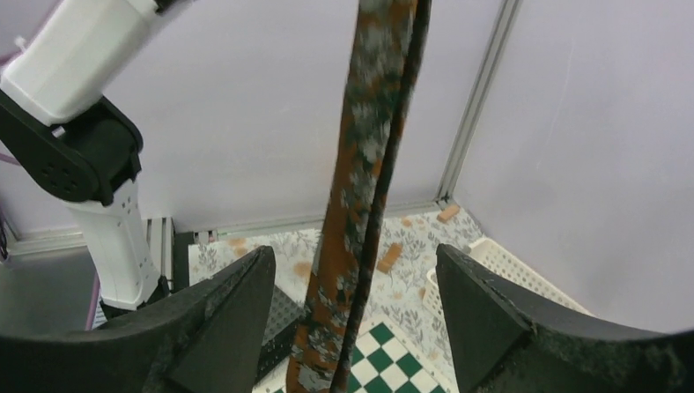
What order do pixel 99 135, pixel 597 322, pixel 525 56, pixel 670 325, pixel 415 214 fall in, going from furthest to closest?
1. pixel 415 214
2. pixel 525 56
3. pixel 670 325
4. pixel 99 135
5. pixel 597 322

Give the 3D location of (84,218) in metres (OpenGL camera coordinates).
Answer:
(-0.298, -0.026, -0.436)

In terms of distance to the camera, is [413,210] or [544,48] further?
[413,210]

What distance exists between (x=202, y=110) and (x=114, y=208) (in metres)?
0.366

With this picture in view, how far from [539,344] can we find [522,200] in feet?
2.803

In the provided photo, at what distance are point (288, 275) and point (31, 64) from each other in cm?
55.7

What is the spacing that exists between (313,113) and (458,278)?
740 millimetres

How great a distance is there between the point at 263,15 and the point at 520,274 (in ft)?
2.327

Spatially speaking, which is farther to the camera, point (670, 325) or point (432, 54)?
point (432, 54)

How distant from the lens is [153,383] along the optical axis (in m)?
0.063

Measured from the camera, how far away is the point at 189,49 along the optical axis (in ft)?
2.192

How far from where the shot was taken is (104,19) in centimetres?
29.3

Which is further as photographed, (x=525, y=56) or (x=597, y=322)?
(x=525, y=56)

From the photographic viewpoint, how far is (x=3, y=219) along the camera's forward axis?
2.418ft

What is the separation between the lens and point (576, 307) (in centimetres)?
70.8

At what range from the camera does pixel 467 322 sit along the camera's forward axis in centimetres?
10.6

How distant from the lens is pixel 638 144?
59.2 cm

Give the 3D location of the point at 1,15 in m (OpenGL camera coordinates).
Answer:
(-0.495, 0.259, -0.561)

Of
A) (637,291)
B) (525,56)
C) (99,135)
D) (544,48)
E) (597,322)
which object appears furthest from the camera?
(525,56)

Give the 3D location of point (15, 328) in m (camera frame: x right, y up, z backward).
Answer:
(-0.550, -0.219, -0.635)

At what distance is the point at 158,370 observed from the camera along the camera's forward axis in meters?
0.064

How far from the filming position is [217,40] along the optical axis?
26.49 inches

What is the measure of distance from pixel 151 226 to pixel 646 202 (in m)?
0.944
